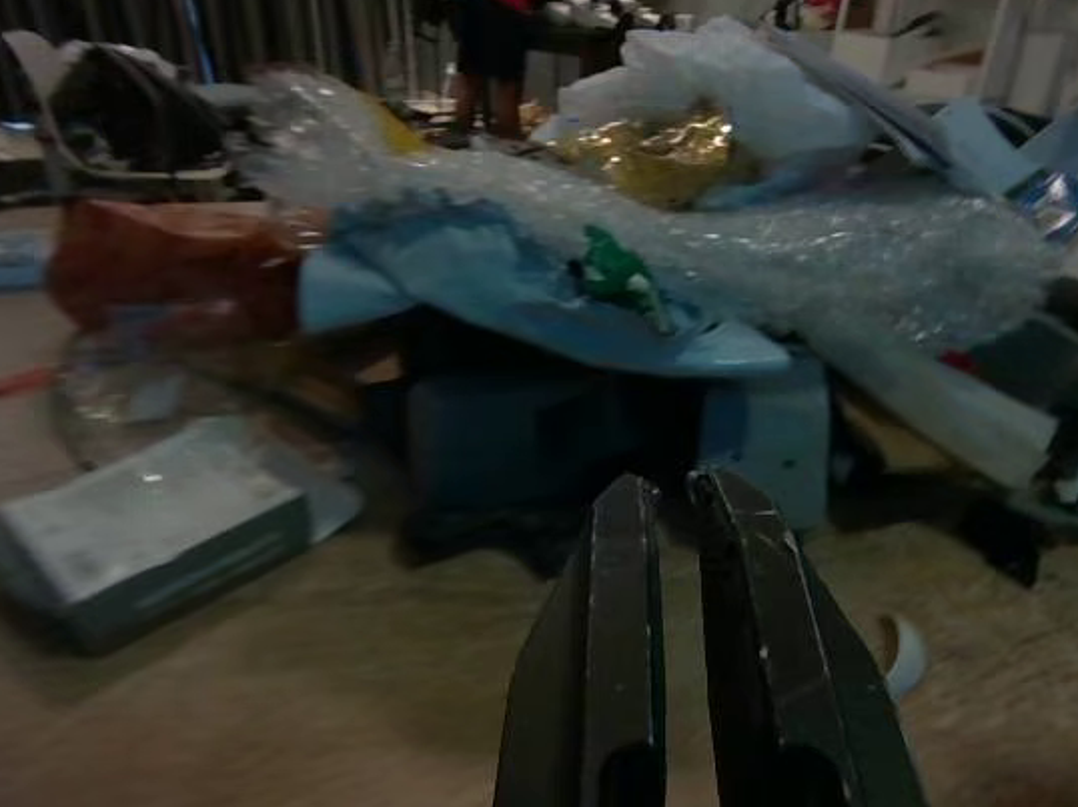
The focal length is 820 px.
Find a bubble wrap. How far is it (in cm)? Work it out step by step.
Position in the image: (920, 263)
Edges: (260, 157), (1045, 288)
Span in the image = √((1045 - 260)² + (288 - 157)²) = 796 px
Actual span ≈ 31.4 cm
Depth = focal length · actual span / span in the image = 820 · 31.4 / 796 = 32.3 cm
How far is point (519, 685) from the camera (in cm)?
7.8
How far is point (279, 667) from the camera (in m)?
0.26
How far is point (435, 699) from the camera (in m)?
0.25
